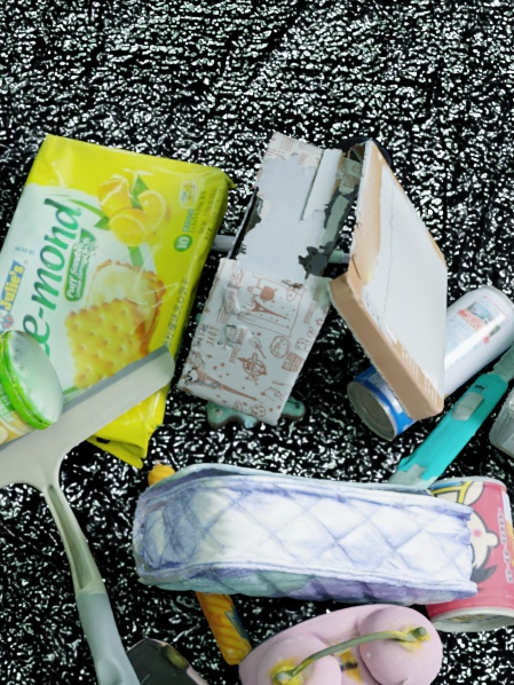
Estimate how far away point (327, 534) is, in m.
0.617
